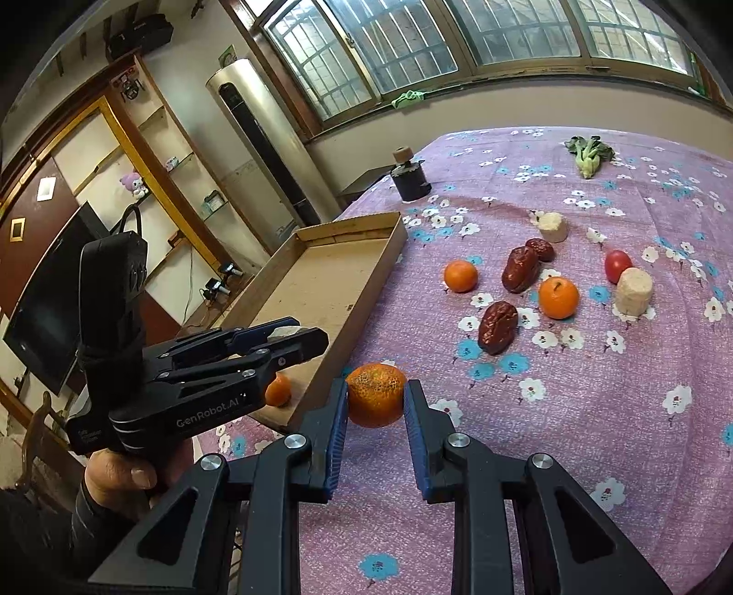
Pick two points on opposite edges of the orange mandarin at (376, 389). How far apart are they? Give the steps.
Actual span ≈ 3.1 cm
Edges: (376, 362), (376, 428)
Span in pixels = 428 - 362 = 66 px
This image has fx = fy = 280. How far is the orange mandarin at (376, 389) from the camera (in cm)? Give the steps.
Distance from the camera = focal length · actual span / span in pixels = 280 · 3.1 / 66 = 13.2 cm
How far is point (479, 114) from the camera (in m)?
1.05
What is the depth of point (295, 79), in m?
1.54
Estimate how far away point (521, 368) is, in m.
0.19
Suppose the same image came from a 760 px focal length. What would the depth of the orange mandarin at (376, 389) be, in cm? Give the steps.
Distance from the camera = focal length · actual span / span in pixels = 760 · 3.1 / 66 = 35.7 cm
